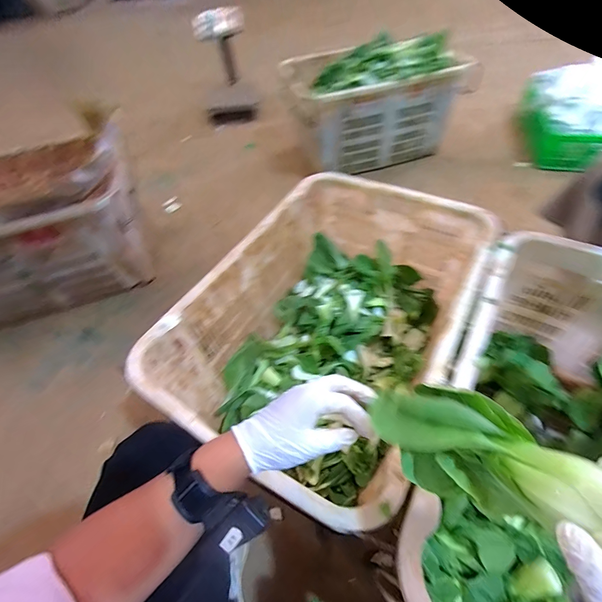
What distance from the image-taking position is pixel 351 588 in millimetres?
611

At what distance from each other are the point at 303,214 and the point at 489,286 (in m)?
0.460

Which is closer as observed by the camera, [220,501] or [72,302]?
[220,501]

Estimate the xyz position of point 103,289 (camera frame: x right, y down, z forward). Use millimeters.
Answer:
(-650, -39, 1073)

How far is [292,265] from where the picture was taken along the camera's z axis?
0.892 m

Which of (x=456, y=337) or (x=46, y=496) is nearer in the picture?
(x=456, y=337)

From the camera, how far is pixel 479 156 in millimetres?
1380

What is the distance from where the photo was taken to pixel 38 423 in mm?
829

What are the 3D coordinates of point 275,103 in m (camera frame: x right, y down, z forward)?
(-0.123, -0.955, 1.576)

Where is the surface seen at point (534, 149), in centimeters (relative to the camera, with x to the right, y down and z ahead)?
(96.8, -63.1, 135.8)

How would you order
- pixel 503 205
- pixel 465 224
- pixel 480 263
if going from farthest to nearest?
pixel 503 205 > pixel 465 224 > pixel 480 263

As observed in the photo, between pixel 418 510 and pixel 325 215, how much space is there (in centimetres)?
71.1

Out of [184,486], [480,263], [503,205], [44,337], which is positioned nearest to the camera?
[184,486]

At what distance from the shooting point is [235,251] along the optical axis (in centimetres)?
68.5

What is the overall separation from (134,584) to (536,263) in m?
0.783

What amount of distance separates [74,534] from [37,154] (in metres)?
1.169

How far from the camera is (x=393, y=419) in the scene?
307 millimetres

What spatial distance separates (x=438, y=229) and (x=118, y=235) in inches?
34.48

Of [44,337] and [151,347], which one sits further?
[44,337]

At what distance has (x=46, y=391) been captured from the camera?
2.860ft

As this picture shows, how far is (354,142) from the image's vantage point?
1318 millimetres

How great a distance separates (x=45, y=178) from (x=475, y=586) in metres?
1.598

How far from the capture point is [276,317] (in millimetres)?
901
